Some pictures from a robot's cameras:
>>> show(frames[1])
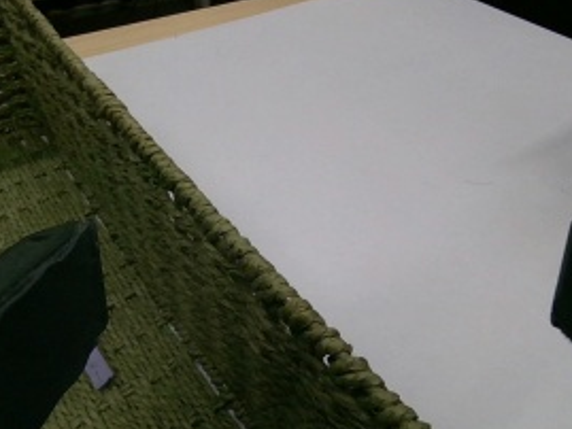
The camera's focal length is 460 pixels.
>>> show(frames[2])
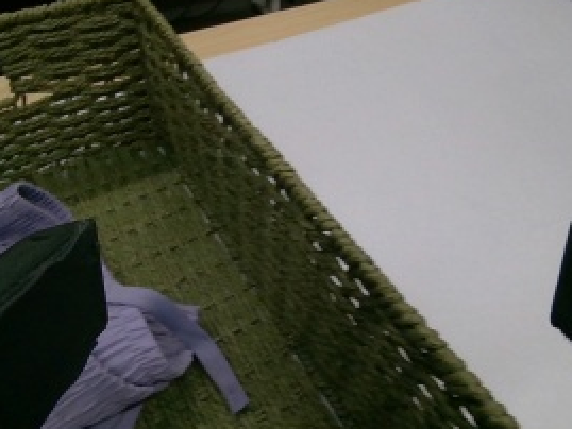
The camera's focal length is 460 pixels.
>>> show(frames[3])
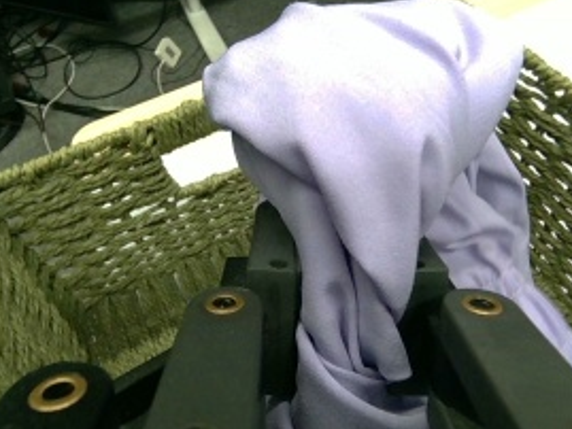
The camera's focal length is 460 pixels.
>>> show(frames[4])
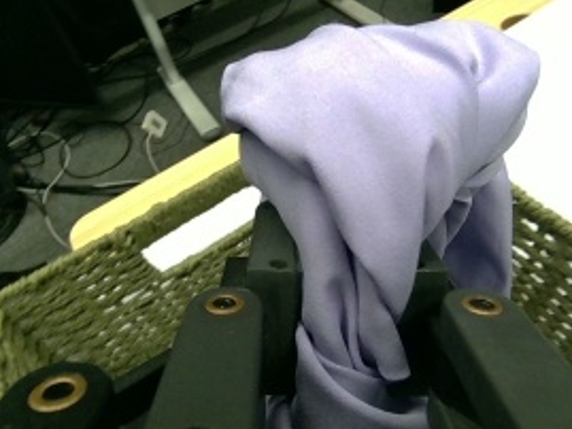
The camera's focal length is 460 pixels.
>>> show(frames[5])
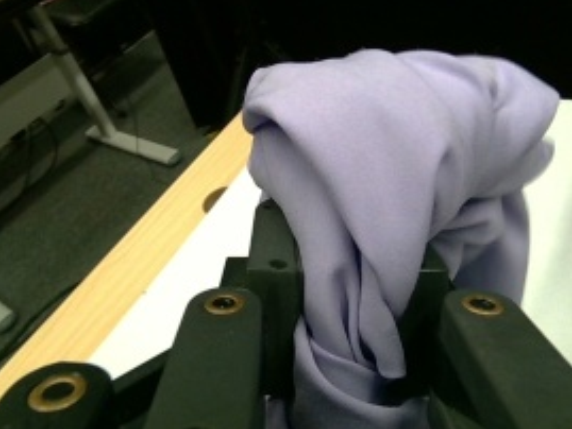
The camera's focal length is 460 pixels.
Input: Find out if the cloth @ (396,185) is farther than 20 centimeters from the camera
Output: no
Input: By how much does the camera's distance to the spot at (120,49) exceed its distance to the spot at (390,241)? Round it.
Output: The spot at (120,49) is farther by 227 centimeters.
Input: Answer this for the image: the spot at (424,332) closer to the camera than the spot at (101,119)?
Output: yes
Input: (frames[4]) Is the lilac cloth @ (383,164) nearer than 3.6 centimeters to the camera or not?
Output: no
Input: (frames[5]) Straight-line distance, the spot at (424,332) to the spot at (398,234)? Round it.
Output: That's roughly 2 centimeters.
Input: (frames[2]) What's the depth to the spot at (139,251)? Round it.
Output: Estimated at 29 centimeters.
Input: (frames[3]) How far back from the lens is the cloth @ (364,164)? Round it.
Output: It's 8 centimeters away.
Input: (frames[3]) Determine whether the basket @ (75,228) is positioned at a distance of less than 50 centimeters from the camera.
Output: yes
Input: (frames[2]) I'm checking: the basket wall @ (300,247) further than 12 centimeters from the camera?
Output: yes
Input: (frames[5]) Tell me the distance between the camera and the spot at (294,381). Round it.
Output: The spot at (294,381) sits about 9 centimeters away.
